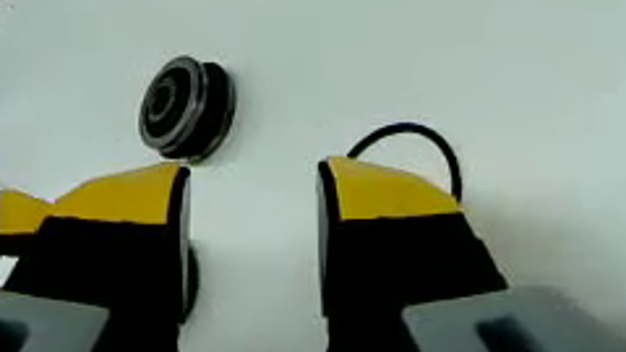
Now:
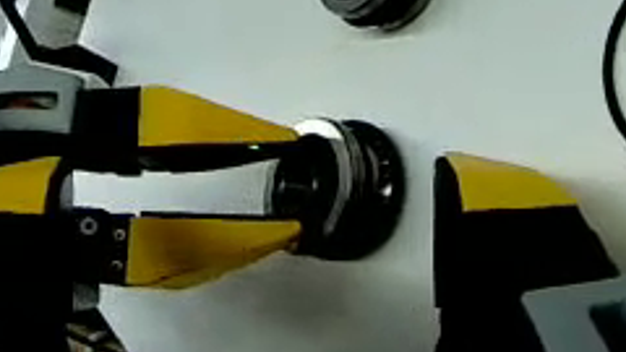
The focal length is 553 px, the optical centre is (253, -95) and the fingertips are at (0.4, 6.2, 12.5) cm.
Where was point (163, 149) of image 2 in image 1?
[13, 237]
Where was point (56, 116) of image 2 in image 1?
out of view
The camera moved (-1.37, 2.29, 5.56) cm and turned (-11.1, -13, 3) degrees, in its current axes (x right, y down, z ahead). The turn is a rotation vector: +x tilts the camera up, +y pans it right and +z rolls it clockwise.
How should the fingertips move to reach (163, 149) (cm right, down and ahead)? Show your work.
Match in image 1: (13, 237)
Lens distortion: too large to triangulate
Depth by eye ≈ 14.5 cm
Right of the camera ≈ -2.6 cm
Down from the camera ≈ 6.9 cm
Offset = (right, down, depth) − fingertips = (-2.6, 6.9, 14.5) − (0.4, 6.2, 12.5) = (-3.0, 0.7, 2.0) cm
If I closed now, would that point be between the fingertips? no
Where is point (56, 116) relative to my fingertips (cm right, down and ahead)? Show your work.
Match in image 1: out of view, so can't triangulate
Depth by eye ≈ 15.7 cm
Right of the camera ≈ -6.2 cm
Down from the camera ≈ 6.6 cm
Offset = (right, down, depth) − fingertips = (-6.2, 6.6, 15.7) − (0.4, 6.2, 12.5) = (-6.6, 0.4, 3.2) cm
If I closed now, would that point be between the fingertips? no
